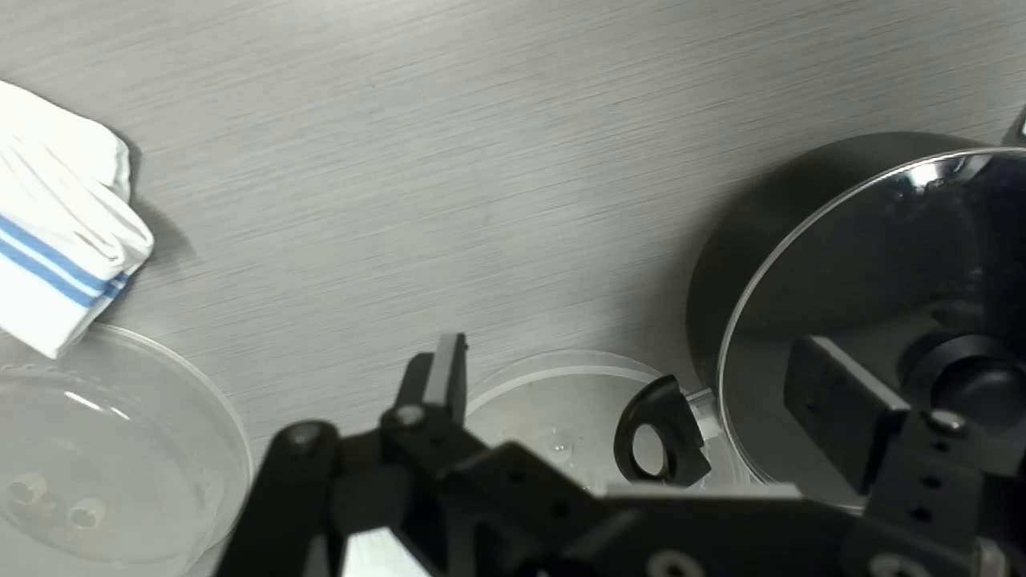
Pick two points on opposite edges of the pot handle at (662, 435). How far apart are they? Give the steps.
True span ≈ 5.6 cm
Edges: (614, 453), (697, 423)
Span in pixels = √((697 − 614)² + (453 − 423)²) = 88 px
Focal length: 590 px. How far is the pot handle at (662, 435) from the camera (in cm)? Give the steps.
Distance = focal length × true span ÷ span in pixels = 590 × 5.6 ÷ 88 = 37.5 cm
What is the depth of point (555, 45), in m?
0.378
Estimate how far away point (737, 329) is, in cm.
34.4
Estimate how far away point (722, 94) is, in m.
0.390
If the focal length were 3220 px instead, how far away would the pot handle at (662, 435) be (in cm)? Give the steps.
Distance = focal length × true span ÷ span in pixels = 3220 × 5.6 ÷ 88 = 204.9 cm
